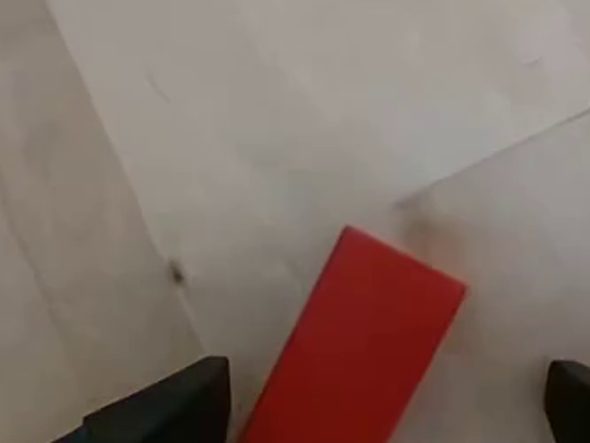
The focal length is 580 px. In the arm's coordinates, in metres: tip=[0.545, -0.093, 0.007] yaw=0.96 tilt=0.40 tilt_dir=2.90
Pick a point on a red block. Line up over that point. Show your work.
Red block: at (381, 305)
Going straight down, the gripper lands at: (396, 377)
Gap right in the picture ≈ -0.002 m
Gap up in the picture ≈ 0.013 m
Picture right, in the arm's axes = (cos(yaw), sin(yaw)) = (cos(0.96), sin(0.96)) = (0.574, 0.819)
Picture up, in the arm's axes = (-sin(yaw), cos(yaw)) = (-0.819, 0.574)
Move = gap right * picture right + gap up * picture up = -0.002 * (0.574, 0.819) + 0.013 * (-0.819, 0.574) = (-0.012, 0.006) m
Target = tip + move = (0.545, -0.093) + (-0.012, 0.006) = (0.533, -0.087) m
Distance to move = sqrt((-0.012)^2 + 0.006^2) = 0.013 m
Lined up to begin with (within 0.02 m)? 0.013 < 0.02, so yes
